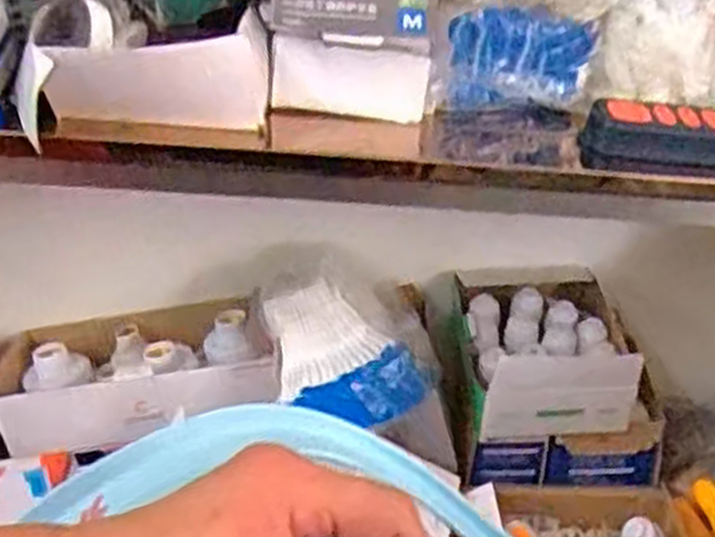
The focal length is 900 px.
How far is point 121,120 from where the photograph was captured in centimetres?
67.1

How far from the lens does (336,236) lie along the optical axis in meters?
1.007

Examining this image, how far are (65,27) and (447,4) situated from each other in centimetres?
28.5

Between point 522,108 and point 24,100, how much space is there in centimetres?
38.8

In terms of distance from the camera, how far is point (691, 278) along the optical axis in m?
1.177

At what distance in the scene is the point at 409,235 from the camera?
1015 millimetres

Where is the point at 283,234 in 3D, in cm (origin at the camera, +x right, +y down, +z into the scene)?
(-8.1, -3.8, 100.5)

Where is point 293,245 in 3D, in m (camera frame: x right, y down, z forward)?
(-0.071, -0.026, 1.013)

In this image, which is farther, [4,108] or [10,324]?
[10,324]

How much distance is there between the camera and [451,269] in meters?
1.045

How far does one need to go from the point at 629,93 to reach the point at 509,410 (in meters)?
0.351

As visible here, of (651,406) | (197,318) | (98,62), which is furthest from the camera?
(197,318)

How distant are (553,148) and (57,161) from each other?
1.342ft

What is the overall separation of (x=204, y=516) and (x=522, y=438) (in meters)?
0.703

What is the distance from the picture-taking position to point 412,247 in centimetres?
102.5

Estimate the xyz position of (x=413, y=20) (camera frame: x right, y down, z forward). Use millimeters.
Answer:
(43, -186, 677)

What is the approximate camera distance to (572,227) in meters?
1.004

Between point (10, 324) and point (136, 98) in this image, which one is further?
point (10, 324)

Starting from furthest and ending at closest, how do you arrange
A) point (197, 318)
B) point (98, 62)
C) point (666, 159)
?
point (197, 318) → point (666, 159) → point (98, 62)

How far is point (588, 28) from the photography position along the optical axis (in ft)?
2.384

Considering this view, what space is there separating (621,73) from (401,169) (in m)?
0.221

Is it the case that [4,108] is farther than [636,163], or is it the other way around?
[636,163]

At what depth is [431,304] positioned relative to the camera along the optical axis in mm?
1049
